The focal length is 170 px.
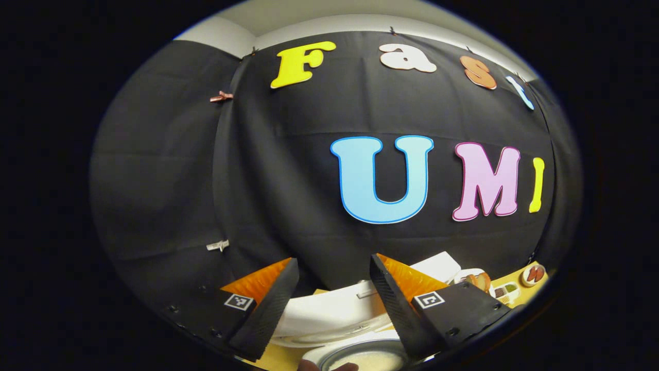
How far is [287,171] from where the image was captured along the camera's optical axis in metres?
0.541

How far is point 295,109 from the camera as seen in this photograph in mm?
516

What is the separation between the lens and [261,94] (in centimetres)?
53.9

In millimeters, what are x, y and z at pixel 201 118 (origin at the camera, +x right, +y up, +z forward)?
(-542, 333, 471)

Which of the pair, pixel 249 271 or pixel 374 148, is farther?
pixel 249 271

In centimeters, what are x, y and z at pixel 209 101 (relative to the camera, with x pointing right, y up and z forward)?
(-54.1, 44.3, 49.0)

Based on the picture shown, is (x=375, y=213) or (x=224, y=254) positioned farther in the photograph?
(x=224, y=254)

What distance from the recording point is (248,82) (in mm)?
548

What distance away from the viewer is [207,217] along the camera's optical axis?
0.523 metres

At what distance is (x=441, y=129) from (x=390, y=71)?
0.305 meters

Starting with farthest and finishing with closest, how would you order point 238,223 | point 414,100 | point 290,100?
1. point 238,223
2. point 290,100
3. point 414,100

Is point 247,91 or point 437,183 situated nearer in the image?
point 437,183

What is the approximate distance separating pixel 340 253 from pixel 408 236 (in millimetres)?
234

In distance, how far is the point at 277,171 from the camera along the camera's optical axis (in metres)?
0.547

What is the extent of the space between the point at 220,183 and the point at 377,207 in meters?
0.612

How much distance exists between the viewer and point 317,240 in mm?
535

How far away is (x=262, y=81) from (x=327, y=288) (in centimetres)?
102.6

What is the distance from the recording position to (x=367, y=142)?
47.9 cm

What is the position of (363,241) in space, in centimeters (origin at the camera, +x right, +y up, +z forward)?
(10.7, -19.4, 50.2)

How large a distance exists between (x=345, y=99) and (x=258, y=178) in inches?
17.36

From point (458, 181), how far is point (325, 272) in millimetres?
590

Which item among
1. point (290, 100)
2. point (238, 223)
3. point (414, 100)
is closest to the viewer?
point (414, 100)

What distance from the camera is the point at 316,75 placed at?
1.597ft
